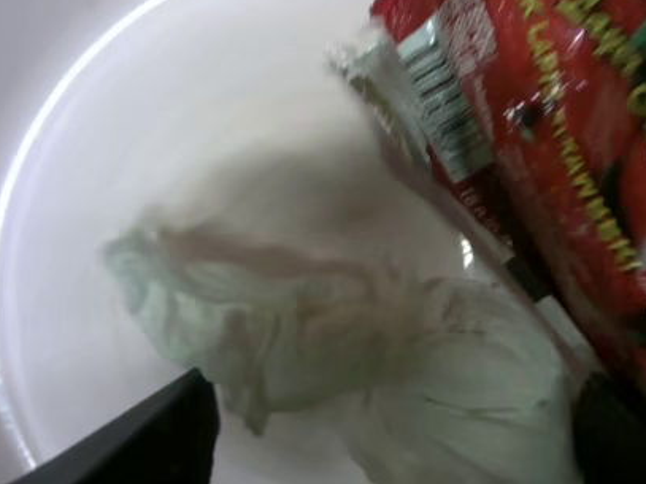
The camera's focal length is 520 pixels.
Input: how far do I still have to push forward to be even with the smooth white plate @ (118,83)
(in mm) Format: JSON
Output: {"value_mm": 38}
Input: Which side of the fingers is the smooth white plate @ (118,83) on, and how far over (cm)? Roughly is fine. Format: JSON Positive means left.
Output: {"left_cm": 6}
